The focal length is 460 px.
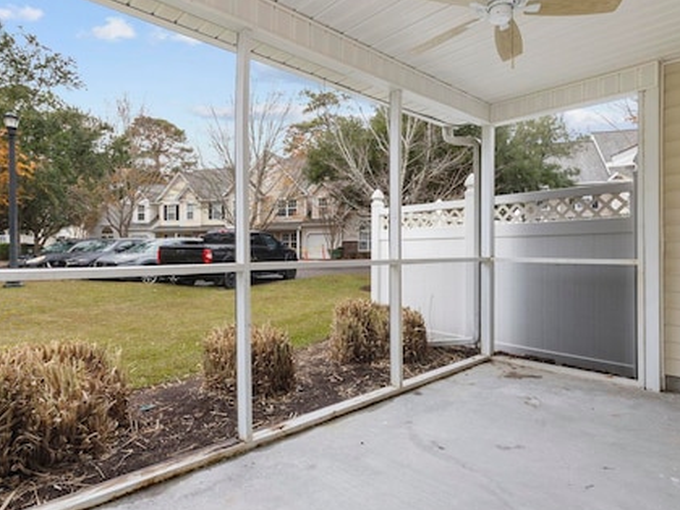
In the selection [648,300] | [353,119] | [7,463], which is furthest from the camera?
[353,119]

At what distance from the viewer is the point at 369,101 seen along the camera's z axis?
3.90m

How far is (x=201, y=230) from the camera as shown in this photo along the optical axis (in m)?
2.70

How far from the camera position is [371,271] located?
196 inches

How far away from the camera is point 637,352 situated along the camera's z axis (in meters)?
3.85

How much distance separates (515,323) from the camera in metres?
4.79

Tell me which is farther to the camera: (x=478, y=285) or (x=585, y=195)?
(x=478, y=285)

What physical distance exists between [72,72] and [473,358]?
403 cm

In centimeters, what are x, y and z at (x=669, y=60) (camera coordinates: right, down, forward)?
(259, -152, 355)

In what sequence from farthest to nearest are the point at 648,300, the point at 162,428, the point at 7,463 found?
the point at 648,300 → the point at 162,428 → the point at 7,463

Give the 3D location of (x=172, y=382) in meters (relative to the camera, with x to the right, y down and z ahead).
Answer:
(-1.27, 0.97, 3.50)

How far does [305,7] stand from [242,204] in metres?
1.30

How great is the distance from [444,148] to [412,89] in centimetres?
355

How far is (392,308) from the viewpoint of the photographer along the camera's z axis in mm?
3696

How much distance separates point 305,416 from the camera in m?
3.09

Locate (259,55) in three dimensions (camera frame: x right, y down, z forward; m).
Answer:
(-0.53, -1.32, 3.06)

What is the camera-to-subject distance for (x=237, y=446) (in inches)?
103

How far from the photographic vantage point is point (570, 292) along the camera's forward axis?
4342mm

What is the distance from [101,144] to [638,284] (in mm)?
4030

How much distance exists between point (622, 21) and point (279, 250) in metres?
2.70

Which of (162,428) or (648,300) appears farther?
(648,300)

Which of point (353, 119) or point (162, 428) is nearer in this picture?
point (162, 428)

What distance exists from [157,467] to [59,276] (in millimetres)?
1091
